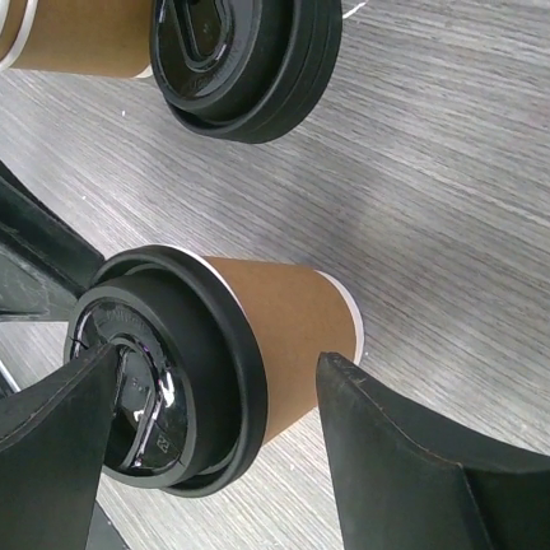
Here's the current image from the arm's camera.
84 mm forward along the gripper axis — would that still leave it short of the black lid at (242, 66)?
Answer:
yes
